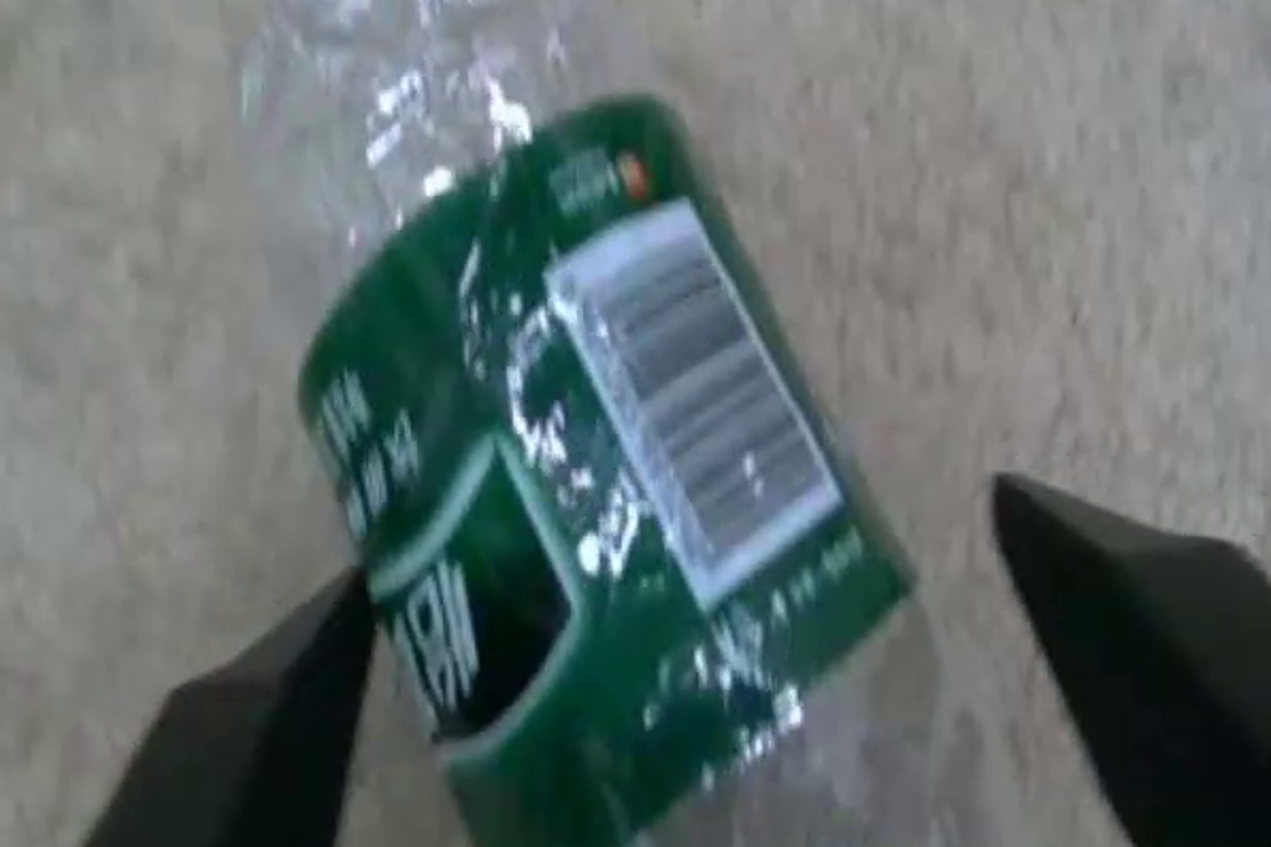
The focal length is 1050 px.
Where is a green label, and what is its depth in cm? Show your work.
Location: (618, 530)
Endpoints: (375, 603), (804, 381)
Size in the image = √((804 − 375)² + (603 − 381)²) = 483 px
True size ≈ 4.4 cm
Distance = focal length × true size ÷ size in the image = 1050 × 4.4 ÷ 483 = 9.6 cm
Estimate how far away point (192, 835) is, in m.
0.09
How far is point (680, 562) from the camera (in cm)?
8.8
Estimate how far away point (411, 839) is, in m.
0.13
